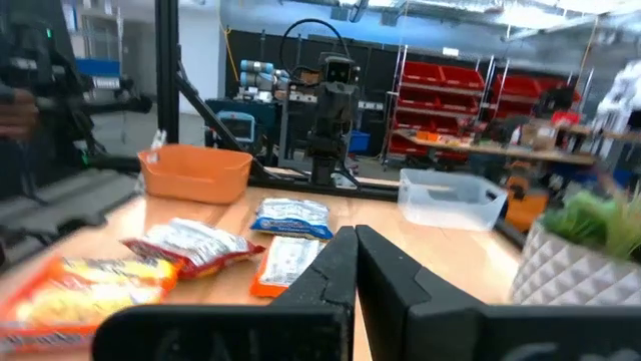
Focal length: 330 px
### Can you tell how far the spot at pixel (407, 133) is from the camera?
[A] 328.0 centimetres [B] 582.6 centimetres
[A] 328.0 centimetres

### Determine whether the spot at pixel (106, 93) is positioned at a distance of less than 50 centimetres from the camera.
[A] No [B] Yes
[A] No

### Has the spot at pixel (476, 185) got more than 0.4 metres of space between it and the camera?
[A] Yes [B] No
[A] Yes

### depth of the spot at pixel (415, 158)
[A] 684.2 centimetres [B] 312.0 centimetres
[B] 312.0 centimetres

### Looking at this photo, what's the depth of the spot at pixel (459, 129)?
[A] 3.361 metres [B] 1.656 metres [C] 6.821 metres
[A] 3.361 metres

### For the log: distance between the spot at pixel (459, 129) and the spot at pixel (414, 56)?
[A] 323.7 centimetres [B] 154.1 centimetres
[B] 154.1 centimetres

